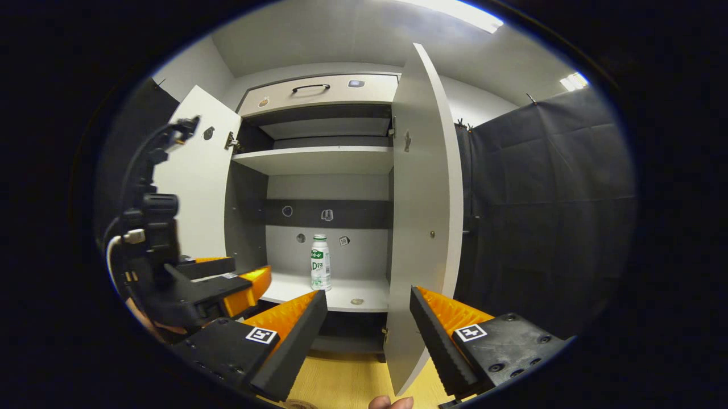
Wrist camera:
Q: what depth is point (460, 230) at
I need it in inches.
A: 5.8 in
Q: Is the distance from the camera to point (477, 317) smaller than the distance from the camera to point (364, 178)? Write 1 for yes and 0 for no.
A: 1
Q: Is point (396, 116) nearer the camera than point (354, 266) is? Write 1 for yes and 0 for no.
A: 1
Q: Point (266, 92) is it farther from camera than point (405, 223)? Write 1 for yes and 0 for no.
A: 1
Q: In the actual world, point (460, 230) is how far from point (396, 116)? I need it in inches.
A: 13.7 in
